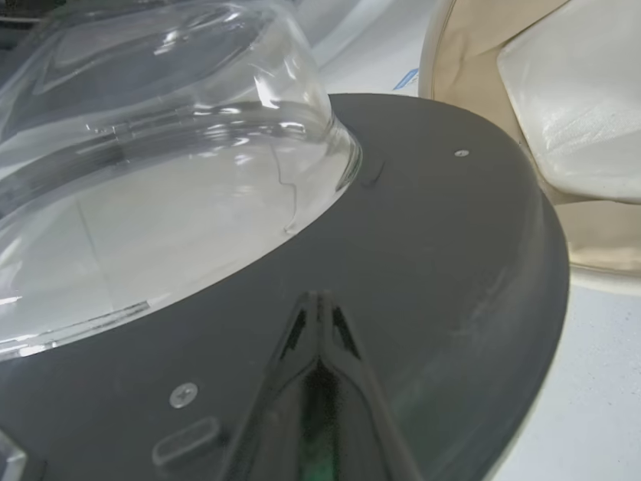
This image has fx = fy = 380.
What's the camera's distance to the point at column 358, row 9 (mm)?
The depth is 364 millimeters.
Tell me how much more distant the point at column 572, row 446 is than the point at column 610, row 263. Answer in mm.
Depth difference is 307 millimeters.
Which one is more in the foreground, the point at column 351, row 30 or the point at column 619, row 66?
The point at column 619, row 66, I think.
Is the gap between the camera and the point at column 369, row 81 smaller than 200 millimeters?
No.
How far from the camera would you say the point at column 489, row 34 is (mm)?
The depth is 364 millimeters.
